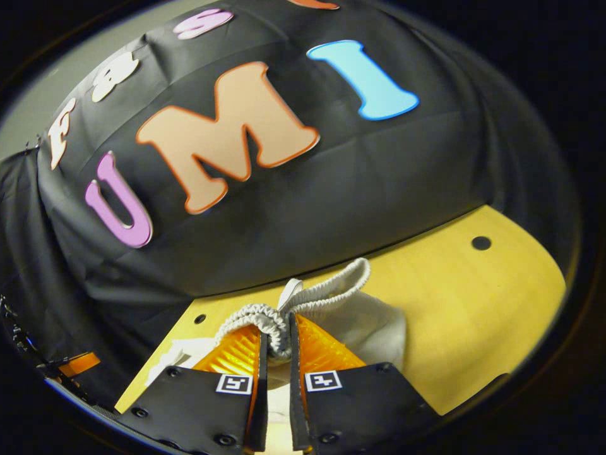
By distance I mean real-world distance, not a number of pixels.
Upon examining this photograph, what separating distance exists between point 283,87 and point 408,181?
35.9cm

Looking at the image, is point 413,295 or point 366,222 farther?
point 366,222

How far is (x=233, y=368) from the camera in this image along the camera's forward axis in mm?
68

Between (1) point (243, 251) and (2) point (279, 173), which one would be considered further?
(1) point (243, 251)

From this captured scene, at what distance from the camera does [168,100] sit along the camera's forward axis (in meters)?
0.296

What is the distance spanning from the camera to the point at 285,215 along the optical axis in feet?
1.497

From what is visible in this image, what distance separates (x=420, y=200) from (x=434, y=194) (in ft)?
0.148

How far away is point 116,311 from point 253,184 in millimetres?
914

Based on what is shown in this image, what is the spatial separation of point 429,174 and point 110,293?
3.829ft

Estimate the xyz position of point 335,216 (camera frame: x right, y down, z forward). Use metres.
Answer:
(0.074, -0.028, 0.454)

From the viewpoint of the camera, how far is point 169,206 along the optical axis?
1.372 ft

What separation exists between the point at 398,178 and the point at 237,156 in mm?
357

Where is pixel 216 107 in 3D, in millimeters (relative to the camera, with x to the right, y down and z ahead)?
(-173, -295, 332)

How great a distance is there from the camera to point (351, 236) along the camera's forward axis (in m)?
0.476

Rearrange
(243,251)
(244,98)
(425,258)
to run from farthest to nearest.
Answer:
(243,251), (425,258), (244,98)

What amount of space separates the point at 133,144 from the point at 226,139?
0.823ft

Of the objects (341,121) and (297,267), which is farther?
(297,267)

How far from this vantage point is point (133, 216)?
399mm

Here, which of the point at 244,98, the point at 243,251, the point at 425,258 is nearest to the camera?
the point at 244,98

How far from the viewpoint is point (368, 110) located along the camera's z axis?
13.93 inches

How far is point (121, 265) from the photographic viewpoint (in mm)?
471

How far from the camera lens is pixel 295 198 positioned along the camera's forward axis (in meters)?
0.439

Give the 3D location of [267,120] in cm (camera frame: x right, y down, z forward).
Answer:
(-6.5, -25.5, 36.3)
